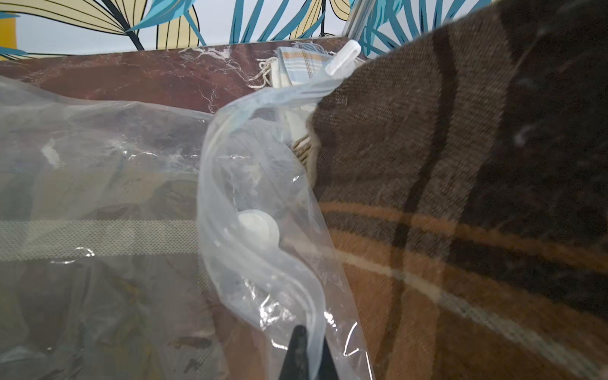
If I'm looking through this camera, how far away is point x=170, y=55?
0.42 m.
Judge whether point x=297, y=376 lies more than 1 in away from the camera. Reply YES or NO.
YES.
